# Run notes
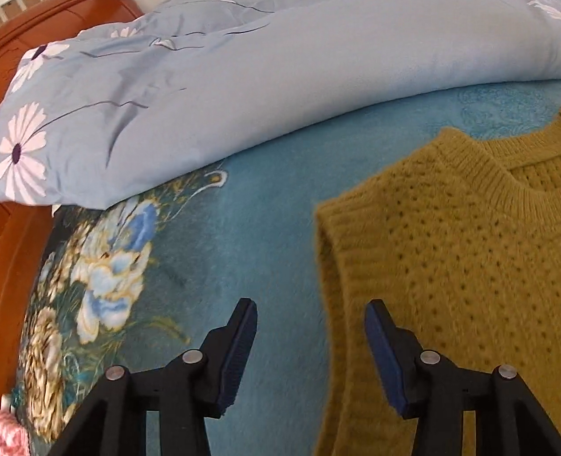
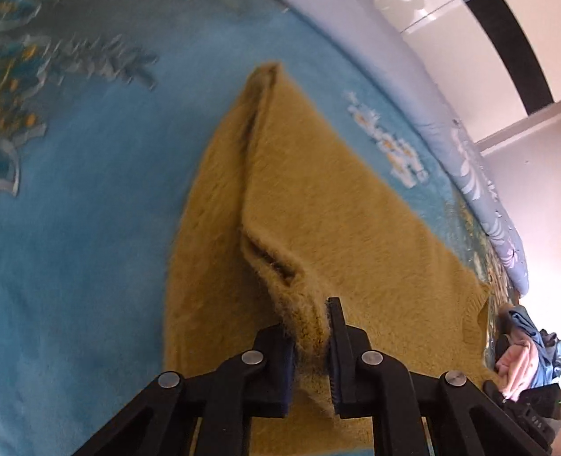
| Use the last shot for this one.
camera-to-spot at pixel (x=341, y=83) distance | 39.1 centimeters |
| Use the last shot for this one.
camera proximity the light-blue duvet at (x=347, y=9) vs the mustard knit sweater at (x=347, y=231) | The mustard knit sweater |
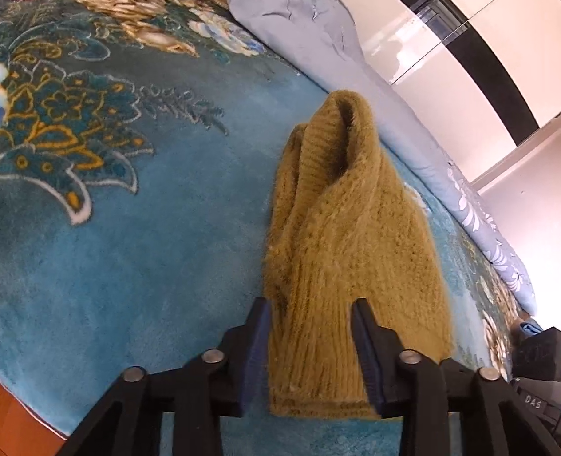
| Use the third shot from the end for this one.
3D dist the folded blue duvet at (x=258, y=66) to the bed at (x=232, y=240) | 20.1 centimeters |
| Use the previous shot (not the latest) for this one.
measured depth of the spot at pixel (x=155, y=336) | 11.8 centimeters |
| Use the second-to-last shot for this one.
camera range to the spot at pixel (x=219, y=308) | 12.6 centimeters |
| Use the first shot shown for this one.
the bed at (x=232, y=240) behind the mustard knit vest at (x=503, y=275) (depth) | 11.1 centimeters |
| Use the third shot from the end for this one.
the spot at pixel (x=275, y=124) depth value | 25.4 centimeters |
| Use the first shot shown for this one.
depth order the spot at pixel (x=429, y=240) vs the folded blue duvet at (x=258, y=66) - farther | The folded blue duvet at (x=258, y=66) |
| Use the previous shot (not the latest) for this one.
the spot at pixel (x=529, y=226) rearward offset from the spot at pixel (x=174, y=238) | 171.0 centimeters |
